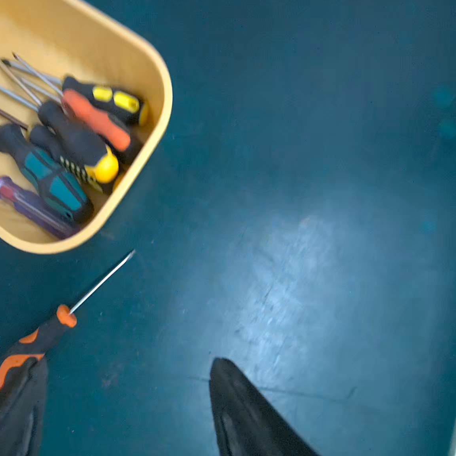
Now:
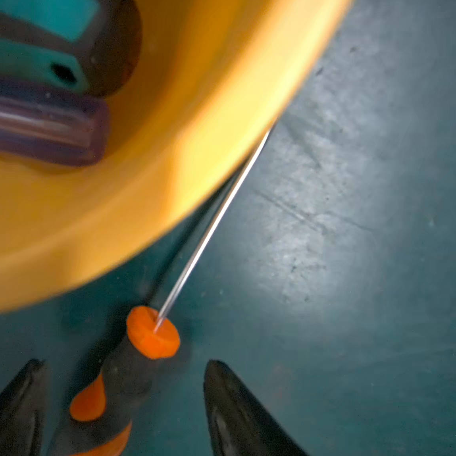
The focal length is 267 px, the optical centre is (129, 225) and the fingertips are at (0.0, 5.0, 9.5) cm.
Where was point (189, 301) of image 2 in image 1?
[84, 310]
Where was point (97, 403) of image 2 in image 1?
[32, 337]
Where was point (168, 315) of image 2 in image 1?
[74, 312]
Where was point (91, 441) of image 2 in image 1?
[23, 350]
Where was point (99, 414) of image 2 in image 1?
[31, 341]
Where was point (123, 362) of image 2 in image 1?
[50, 323]
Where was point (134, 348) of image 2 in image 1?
[57, 319]
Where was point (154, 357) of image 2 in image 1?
[65, 324]
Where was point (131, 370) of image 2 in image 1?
[53, 326]
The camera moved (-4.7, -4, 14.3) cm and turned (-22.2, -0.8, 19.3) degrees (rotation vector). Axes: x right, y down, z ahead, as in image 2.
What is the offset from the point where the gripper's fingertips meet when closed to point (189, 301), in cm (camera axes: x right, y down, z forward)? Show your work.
In image 1: (84, 310)
Lens distortion: small, but non-square pixels can throw off triangulation
Estimated depth ≈ 10.1 cm
Right of the camera ≈ 2.3 cm
Down from the camera ≈ 2.7 cm
From the fingertips = (right, down, depth) - fingertips = (2.3, 2.7, 10.1) - (0.0, 5.0, 9.5) = (2.3, -2.3, 0.6) cm
Is that point where the fingertips would close? no
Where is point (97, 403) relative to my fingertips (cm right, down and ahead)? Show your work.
In image 1: (32, 337)
Lens distortion: small
With the camera's turn undone = (32, 337) rotated by (22.2, 0.8, -19.3) degrees = (67, 251)
Disparity in y = 251 - 403 = -152 px
Pixels from centre = 251 - 225 = 26 px
Depth = (focal length × move down - pixels from centre × move ahead) / disparity = (267 × (-4) - 26 × 14.3) / (-152) = (-1068 - 371.8) / (-152) = -1439.8 / (-152) = 9.5 cm
Right of the camera ≈ -1.1 cm
Down from the camera ≈ 5.9 cm
From the fingertips = (right, down, depth) - fingertips = (-1.1, 5.9, 9.5) - (0.0, 5.0, 9.5) = (-1.1, 0.9, 0.0) cm
Is that point where the fingertips would close? yes
